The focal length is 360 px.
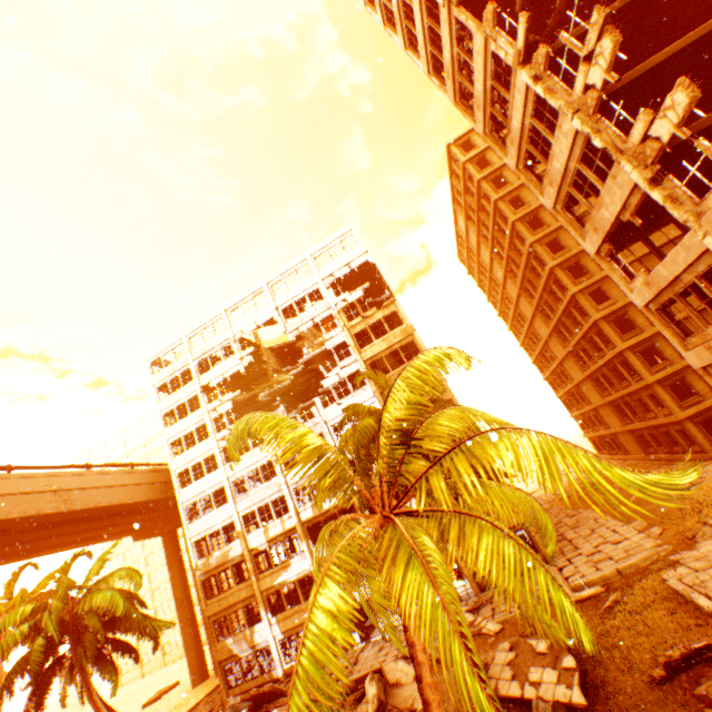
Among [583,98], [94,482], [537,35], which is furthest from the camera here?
[94,482]

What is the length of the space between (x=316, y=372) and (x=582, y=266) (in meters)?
25.9

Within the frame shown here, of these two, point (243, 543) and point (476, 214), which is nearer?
point (243, 543)

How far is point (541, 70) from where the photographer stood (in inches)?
513

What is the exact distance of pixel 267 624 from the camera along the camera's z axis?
26.1 meters

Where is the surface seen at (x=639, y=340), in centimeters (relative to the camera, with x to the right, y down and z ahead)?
(2243, -119, 2820)

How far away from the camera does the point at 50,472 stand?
25.8 m

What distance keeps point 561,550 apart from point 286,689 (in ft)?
63.4

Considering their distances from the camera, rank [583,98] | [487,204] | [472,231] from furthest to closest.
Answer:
[472,231] → [487,204] → [583,98]

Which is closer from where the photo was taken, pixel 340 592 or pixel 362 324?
pixel 340 592

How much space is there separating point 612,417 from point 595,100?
1410 inches

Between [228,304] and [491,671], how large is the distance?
32950 millimetres

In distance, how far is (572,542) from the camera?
2322 centimetres

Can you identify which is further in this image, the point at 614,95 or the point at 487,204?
the point at 487,204

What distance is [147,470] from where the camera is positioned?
109ft

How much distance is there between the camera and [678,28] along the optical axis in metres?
15.2

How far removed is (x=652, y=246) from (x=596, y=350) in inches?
820

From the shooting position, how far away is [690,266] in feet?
38.1

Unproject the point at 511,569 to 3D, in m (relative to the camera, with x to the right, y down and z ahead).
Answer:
(1.88, 2.58, 4.31)

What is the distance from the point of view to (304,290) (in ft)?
108

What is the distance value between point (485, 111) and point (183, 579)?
49.0m

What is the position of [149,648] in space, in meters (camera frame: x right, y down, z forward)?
(-36.92, 52.24, 63.69)

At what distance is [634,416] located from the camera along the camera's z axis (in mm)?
33062
